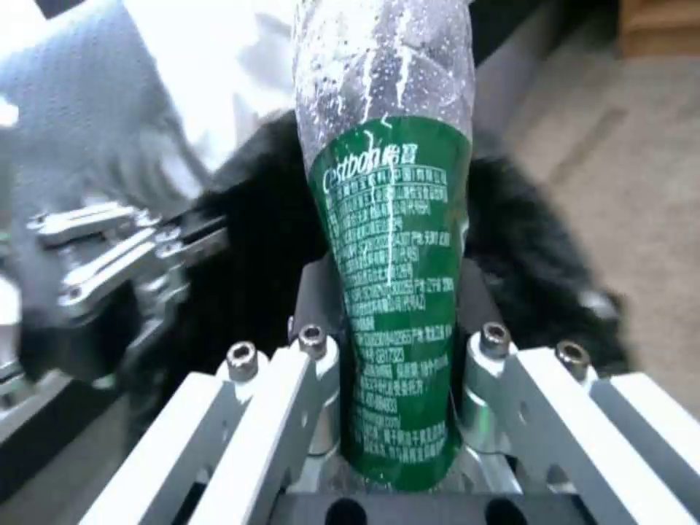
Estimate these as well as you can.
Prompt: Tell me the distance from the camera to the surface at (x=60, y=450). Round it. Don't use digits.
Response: twenty-one inches

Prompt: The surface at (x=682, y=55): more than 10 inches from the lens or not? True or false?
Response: true

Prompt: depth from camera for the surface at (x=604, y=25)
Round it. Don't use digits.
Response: forty-three inches

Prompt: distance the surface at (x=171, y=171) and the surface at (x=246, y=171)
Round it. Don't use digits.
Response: eleven inches

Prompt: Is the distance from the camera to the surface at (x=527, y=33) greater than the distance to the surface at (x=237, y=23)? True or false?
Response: true

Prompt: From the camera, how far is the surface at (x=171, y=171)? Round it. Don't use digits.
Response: eighteen inches

